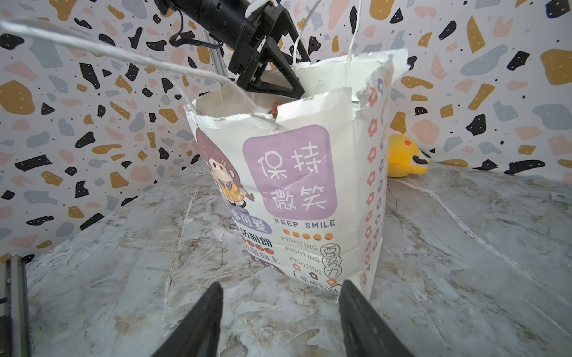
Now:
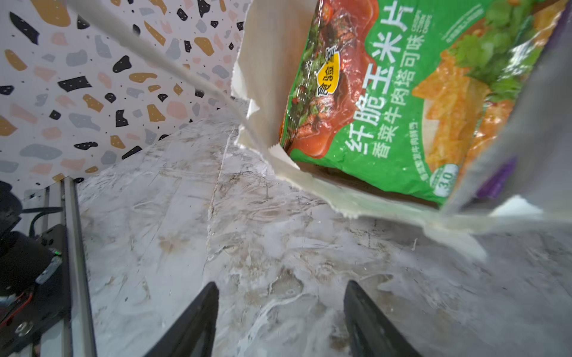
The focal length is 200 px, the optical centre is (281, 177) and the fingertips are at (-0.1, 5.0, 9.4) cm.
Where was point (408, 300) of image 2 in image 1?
[329, 351]
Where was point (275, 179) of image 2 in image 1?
[230, 243]
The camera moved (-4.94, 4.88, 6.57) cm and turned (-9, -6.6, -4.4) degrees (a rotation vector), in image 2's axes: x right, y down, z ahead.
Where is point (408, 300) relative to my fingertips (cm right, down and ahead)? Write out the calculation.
In image 1: (329, 351)
Lens distortion: small
Corrected for the turn = (329, 351) rotated by (9, 6.6, 4.4) degrees = (336, 310)
Shift in x = 336 - 408 = -72 px
Pixels from centre = 336 - 281 = 55 px
Depth = (focal length × move right - pixels from centre × move ahead) / shift = (200 × (-4.94) - 55 × 6.57) / (-72) = (-988 - 361.35) / (-72) = -1349.35 / (-72) = 18.7 cm
Right of the camera ≈ 11.9 cm
Down from the camera ≈ 10.8 cm
Offset = (right, down, depth) - fingertips = (11.9, 10.8, 18.7) - (-0.1, 5.0, 9.4) = (12.0, 5.8, 9.3) cm
Is that point where the fingertips would close? no
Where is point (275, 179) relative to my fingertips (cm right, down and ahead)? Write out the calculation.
In image 1: (230, 243)
Lens distortion: small, but non-square pixels can throw off triangulation
Estimated depth ≈ 35.1 cm
Right of the camera ≈ -1.2 cm
Down from the camera ≈ 0.4 cm
Offset = (right, down, depth) - fingertips = (-1.2, 0.4, 35.1) - (-0.1, 5.0, 9.4) = (-1.1, -4.6, 25.7) cm
Is that point where the fingertips would close? no
